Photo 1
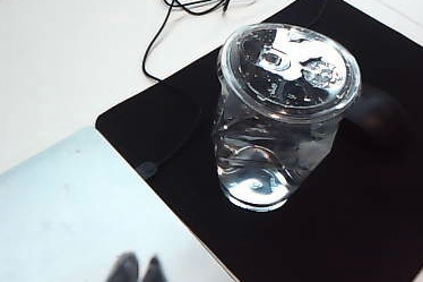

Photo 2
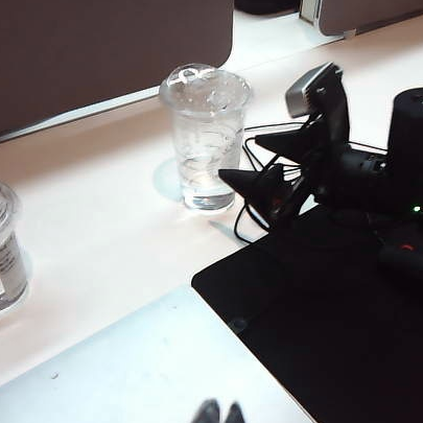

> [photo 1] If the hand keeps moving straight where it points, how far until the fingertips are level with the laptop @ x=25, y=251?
Approx. 0.20 m.
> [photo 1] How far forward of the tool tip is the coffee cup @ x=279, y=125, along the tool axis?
Approximately 0.22 m.
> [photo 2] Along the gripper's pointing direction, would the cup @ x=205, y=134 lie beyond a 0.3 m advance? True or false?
true
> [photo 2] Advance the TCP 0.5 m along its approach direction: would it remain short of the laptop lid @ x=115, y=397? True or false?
false
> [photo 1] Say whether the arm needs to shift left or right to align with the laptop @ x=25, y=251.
Hmm, left.
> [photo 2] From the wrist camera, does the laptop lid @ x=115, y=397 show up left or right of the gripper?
I'd say left.
